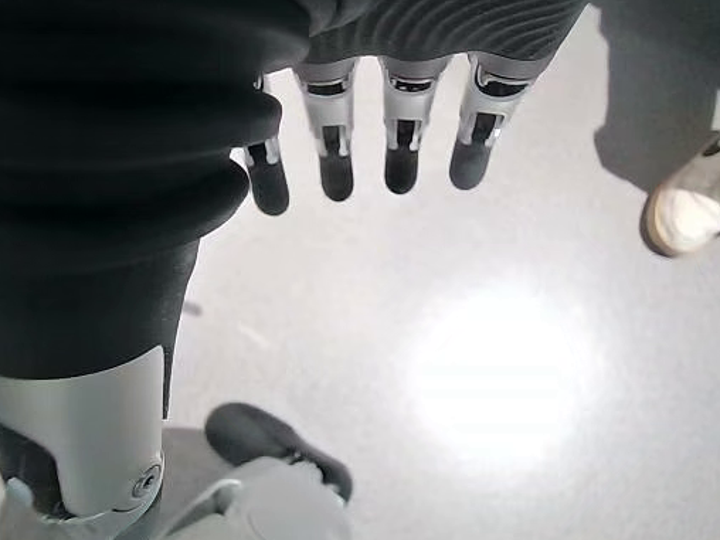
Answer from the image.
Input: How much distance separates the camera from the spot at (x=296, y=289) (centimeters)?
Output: 57.6
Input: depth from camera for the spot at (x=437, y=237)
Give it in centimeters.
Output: 58.3
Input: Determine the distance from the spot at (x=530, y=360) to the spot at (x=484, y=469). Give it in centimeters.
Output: 14.8
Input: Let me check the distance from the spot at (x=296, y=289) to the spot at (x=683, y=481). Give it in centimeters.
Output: 54.8
